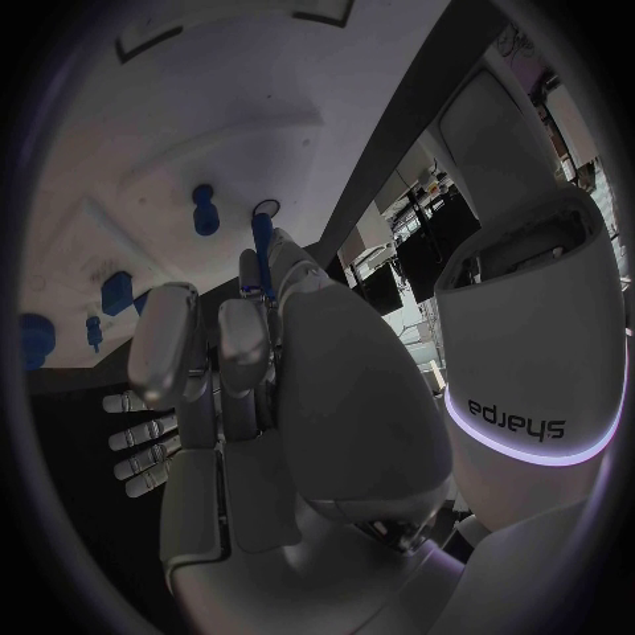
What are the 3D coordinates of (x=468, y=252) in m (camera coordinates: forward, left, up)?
(0.182, -0.214, 0.071)

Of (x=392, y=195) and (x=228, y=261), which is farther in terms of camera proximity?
(x=392, y=195)

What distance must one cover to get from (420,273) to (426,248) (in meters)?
0.14

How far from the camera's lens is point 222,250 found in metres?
0.14

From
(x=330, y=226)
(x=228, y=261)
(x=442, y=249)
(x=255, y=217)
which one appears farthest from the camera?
(x=442, y=249)

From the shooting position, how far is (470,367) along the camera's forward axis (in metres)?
0.13

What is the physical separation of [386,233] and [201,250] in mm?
1558

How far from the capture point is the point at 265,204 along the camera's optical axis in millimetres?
117

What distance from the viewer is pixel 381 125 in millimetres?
97

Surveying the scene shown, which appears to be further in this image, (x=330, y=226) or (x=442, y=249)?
(x=442, y=249)

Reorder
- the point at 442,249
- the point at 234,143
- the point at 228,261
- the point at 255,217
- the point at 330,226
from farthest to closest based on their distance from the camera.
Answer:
the point at 442,249 > the point at 330,226 > the point at 228,261 > the point at 255,217 > the point at 234,143

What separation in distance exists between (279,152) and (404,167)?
0.98 metres

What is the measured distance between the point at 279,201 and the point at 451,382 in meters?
0.24

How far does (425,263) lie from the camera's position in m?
0.95

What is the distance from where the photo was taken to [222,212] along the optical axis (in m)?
0.10

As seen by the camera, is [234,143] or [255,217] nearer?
[234,143]

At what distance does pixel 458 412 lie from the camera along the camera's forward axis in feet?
0.52

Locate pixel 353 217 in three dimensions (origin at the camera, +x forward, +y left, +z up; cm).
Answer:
(23.4, -5.8, 11.3)

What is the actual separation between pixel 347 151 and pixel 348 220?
0.414ft

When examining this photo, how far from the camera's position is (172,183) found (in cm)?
6.2

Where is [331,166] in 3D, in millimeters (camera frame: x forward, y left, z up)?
(118, -14, 93)

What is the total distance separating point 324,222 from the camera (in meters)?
0.20

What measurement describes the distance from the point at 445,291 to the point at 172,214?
23.0cm
